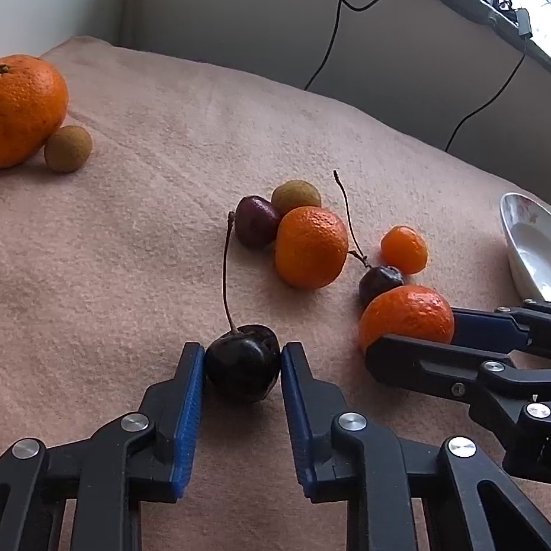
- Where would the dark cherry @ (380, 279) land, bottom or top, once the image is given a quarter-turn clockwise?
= bottom
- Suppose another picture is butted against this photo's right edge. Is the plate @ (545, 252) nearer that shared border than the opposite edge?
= yes
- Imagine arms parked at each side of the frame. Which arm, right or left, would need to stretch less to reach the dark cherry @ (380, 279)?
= right
